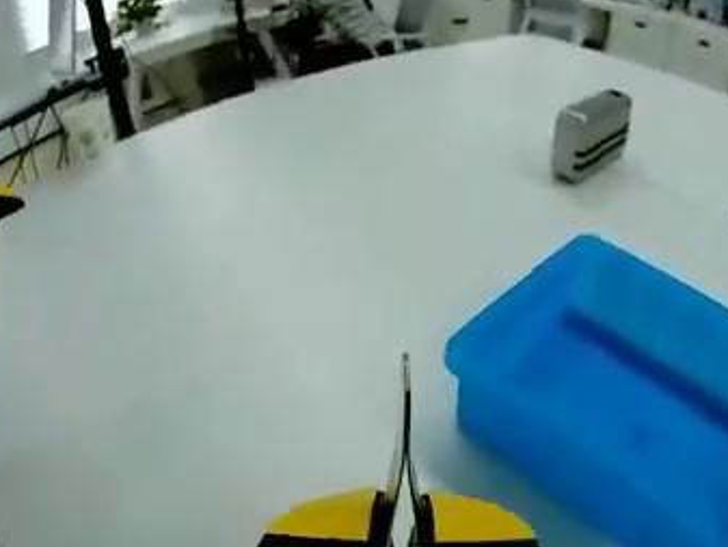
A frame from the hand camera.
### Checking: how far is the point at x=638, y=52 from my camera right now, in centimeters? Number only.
200.8

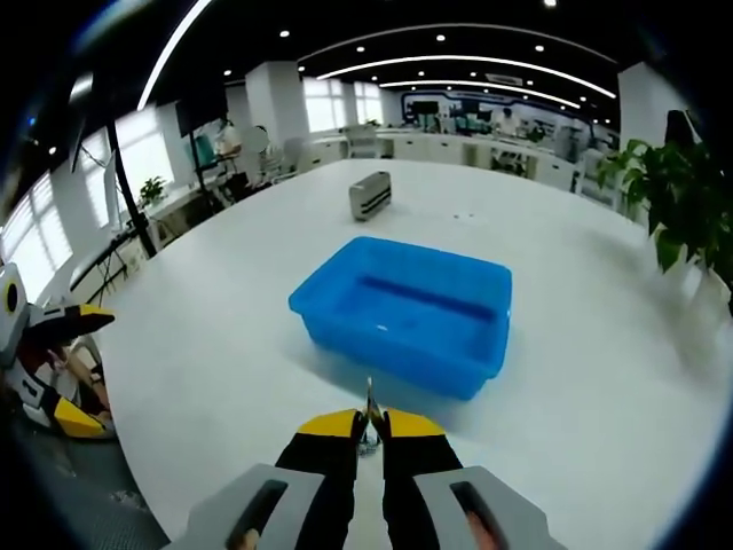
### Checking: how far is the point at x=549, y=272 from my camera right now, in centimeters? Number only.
27.2

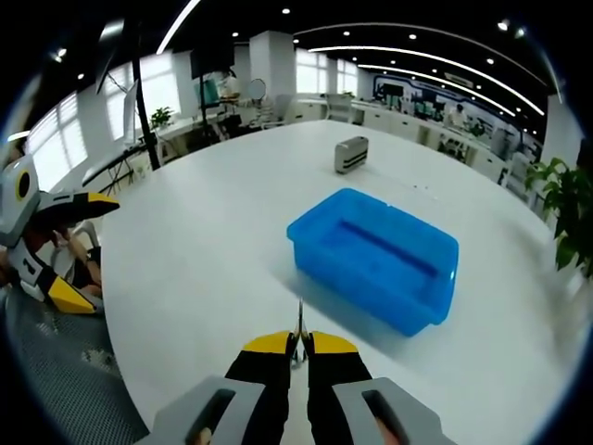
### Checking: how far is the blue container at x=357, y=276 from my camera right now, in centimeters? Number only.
15.8

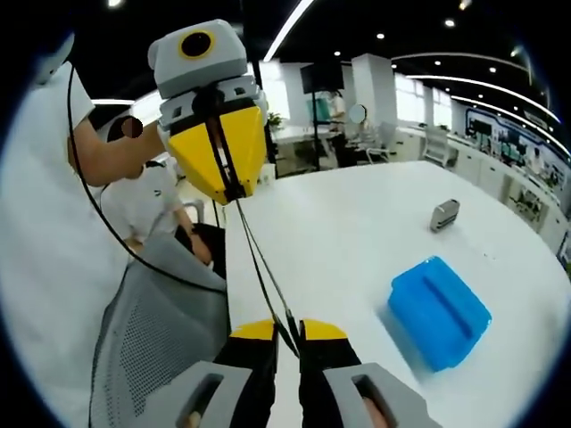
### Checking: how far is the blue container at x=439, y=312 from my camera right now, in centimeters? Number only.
21.5

